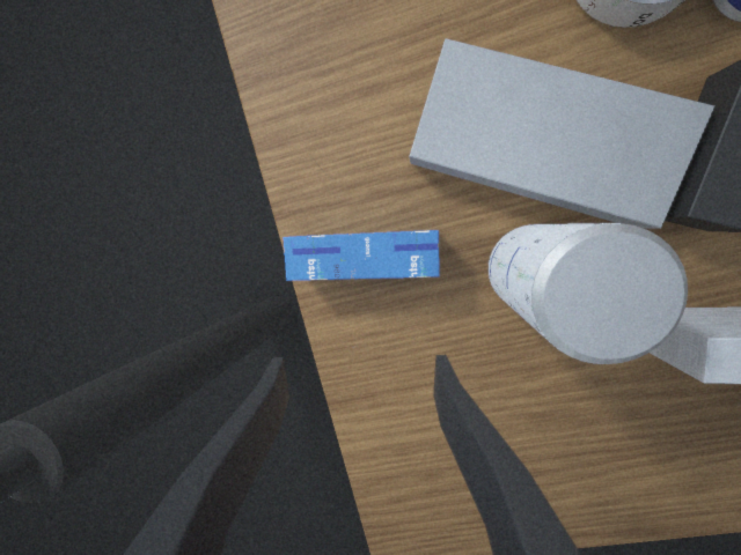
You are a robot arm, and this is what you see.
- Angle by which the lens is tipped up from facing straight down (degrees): 11 degrees
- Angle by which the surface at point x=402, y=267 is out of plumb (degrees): 90 degrees
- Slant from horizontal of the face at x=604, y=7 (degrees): 90 degrees
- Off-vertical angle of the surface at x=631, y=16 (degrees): 0 degrees
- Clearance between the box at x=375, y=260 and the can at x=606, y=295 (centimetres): 4 cm
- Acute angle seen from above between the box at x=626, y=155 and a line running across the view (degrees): 17 degrees
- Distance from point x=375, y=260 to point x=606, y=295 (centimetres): 14 cm
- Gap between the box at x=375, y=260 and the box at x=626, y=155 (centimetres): 4 cm
